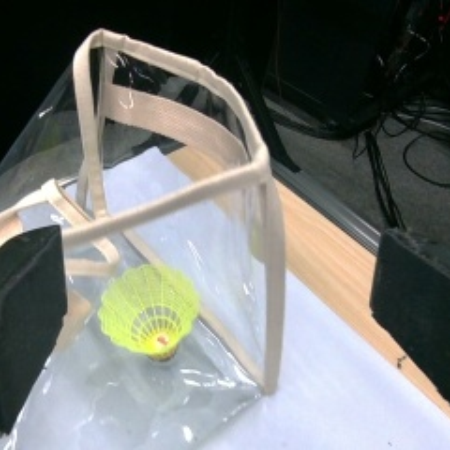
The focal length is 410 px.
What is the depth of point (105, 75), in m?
0.288
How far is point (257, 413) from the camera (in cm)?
29.5
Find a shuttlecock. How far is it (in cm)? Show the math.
Position in the image: (150, 312)
Endpoints: (128, 350), (169, 268)
Size in the image = √((169 - 128)² + (350 - 268)²) = 92 px
Actual size ≈ 5.9 cm
Depth = focal length × actual size / size in the image = 410 × 5.9 / 92 = 26.3 cm
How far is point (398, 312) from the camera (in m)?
0.086
